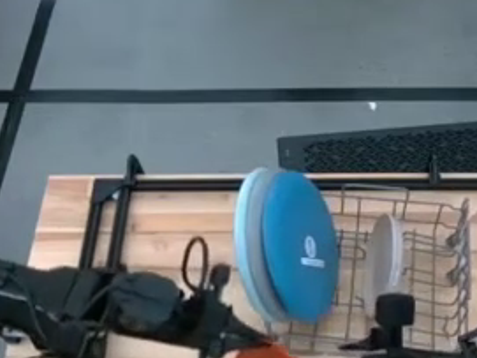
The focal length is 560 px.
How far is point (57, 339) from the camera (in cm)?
88.2
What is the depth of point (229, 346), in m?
0.742
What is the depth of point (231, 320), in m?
0.749
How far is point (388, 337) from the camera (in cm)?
69.8
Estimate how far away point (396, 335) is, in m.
0.709
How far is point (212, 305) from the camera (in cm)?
68.9
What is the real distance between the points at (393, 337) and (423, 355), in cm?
5.1
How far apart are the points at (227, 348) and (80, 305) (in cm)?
19.0
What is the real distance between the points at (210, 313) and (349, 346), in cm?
19.2
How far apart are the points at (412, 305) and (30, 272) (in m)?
0.481
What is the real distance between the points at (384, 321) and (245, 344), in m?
0.198
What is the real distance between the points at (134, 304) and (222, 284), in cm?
14.4
